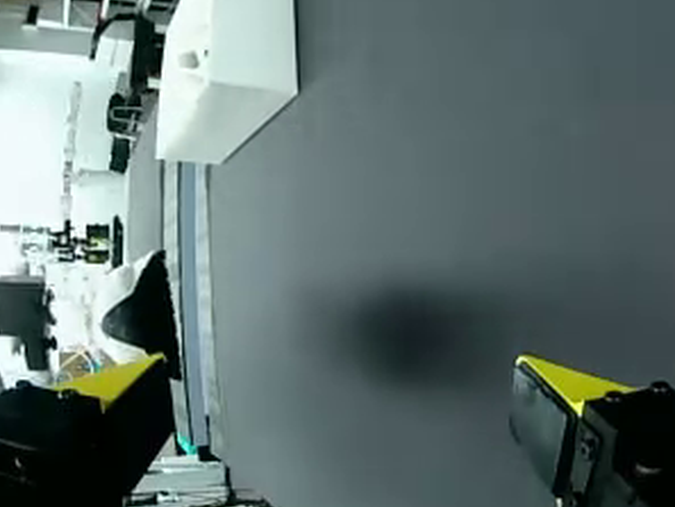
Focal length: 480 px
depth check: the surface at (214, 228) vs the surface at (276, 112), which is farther the surface at (214, 228)
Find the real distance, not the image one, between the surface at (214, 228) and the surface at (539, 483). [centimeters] roughly 84.8 cm
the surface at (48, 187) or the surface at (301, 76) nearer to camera the surface at (301, 76)
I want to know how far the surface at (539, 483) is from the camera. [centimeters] roughly 32.6 cm
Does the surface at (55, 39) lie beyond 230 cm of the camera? yes
